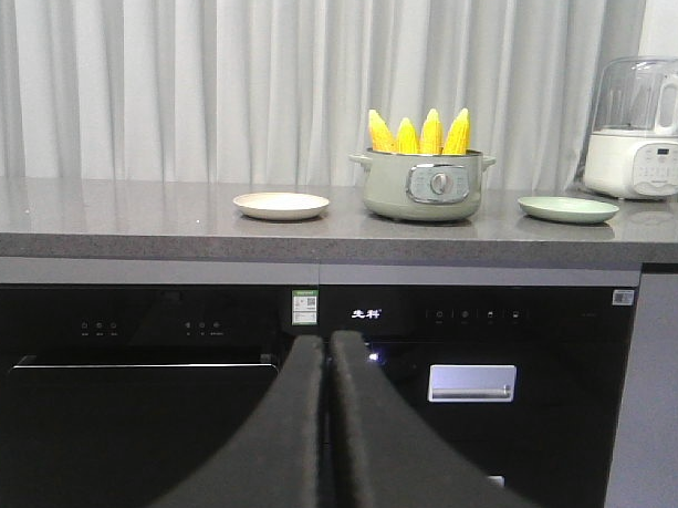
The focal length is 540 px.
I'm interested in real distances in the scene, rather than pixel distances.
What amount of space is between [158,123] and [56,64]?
299 mm

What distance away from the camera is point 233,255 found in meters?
0.93

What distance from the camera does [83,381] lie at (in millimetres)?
949

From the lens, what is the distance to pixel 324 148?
1.51 m

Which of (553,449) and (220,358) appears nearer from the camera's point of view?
(220,358)

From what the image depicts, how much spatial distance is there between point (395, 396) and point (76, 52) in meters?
1.57

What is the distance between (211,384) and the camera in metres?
0.97

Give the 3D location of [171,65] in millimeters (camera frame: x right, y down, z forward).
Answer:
(-444, -500, 1436)

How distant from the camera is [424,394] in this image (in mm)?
1043

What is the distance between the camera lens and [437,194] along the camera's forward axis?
1.01 metres

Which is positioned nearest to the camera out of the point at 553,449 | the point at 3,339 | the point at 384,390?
the point at 384,390

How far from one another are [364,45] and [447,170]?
598 mm

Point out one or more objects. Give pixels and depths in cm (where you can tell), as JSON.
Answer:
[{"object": "pale green electric pot", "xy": [421, 185], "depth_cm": 101.5}, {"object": "light green plate", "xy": [566, 207]}, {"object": "cream plate", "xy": [280, 205]}]

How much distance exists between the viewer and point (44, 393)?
94.8 cm

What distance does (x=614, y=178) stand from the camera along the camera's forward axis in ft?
4.71

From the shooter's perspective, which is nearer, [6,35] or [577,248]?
[577,248]

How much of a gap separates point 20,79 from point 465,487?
1.67 m

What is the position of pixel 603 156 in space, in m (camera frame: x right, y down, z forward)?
(0.694, -0.257, 1.461)
